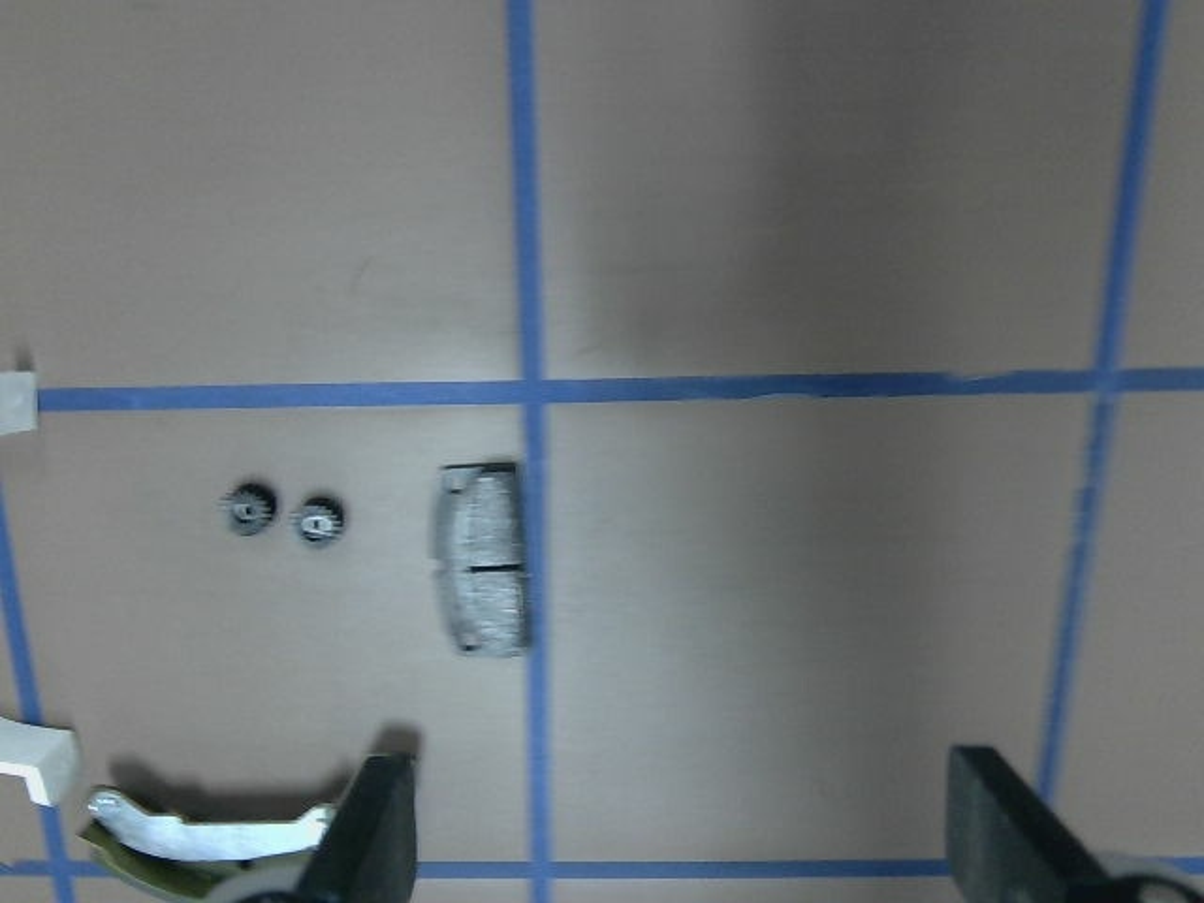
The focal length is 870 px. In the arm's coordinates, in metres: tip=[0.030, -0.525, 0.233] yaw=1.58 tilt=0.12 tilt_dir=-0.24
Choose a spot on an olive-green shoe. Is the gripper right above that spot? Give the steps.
Olive-green shoe: at (209, 832)
Spot straight below the gripper: (650, 465)
Offset right in the image ≈ -0.211 m
Offset up in the image ≈ -0.175 m
Image right, in the arm's axes = (cos(yaw), sin(yaw)) = (cos(1.58), sin(1.58)) = (-0.009, 1.000)
Image up, in the arm's axes = (-sin(yaw), cos(yaw)) = (-1.000, -0.009)
Move = offset right × image right + offset up × image up = -0.211 × (-0.009, 1.000) + (-0.175) × (-1.000, -0.009) = (0.177, -0.209) m
Goal = tip + move = (0.030, -0.525) + (0.177, -0.209) = (0.207, -0.734) m
Distance to move = √(0.177² + (-0.209)²) = 0.274 m
Lined up (within 0.02 m)? 0.274 ≥ 0.02, so no
